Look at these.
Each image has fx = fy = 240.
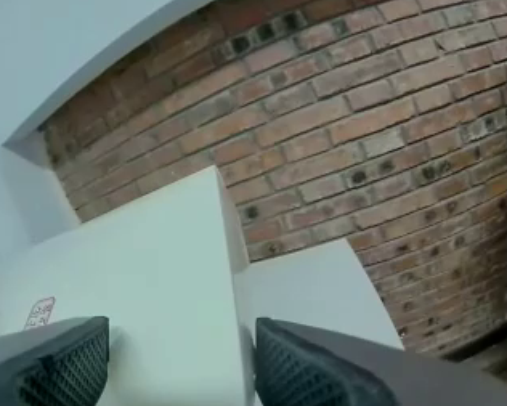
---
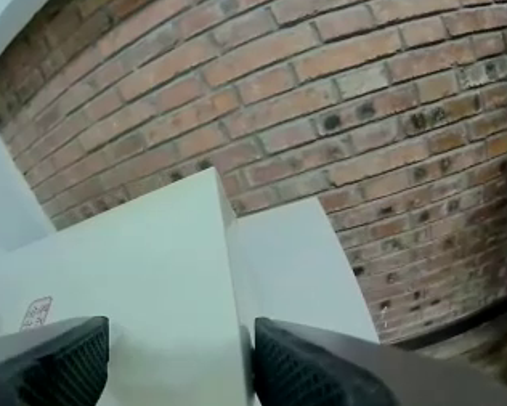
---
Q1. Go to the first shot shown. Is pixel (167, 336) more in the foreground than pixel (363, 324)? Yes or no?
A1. yes

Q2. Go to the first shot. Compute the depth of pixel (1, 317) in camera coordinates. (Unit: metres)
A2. 0.108 m, roughly.

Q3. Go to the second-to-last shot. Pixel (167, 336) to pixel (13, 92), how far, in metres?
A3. About 0.832 m, straight-line.

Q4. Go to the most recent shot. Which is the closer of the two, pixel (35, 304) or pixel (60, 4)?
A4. I'd say pixel (35, 304).

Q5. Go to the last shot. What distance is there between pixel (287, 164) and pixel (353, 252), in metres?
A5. roughly 0.315 m

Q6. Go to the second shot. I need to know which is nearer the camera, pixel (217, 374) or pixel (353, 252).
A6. Pixel (217, 374), it seems.

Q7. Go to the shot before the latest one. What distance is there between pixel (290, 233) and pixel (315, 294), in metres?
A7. ~0.215 m

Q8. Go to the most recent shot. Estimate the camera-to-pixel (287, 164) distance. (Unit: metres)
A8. That's 0.583 m.

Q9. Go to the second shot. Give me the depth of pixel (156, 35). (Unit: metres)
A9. Somewhere near 0.448 m.

